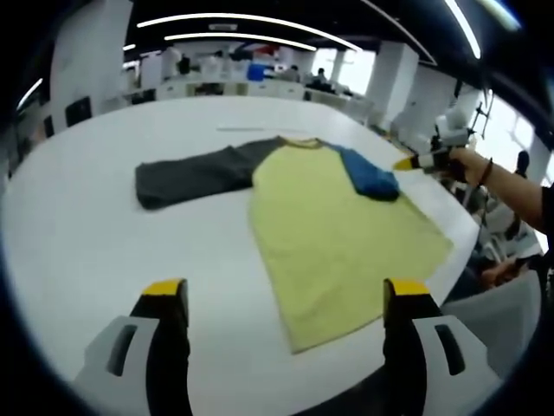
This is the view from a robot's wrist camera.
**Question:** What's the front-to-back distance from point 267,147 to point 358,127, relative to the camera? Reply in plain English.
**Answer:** 14.6 inches.

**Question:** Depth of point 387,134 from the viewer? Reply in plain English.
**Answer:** Close to 119.9 inches.

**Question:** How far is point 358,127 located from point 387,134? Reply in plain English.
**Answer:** I'd say 117.8 inches.

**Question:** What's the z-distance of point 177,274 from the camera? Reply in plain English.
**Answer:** It's 6.3 inches away.

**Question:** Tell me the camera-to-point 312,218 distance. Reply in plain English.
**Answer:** 10.1 inches, roughly.

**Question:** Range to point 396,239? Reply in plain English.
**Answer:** The depth is 9.9 inches.

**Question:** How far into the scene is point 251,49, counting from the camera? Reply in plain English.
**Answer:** I'd estimate 160.5 inches.

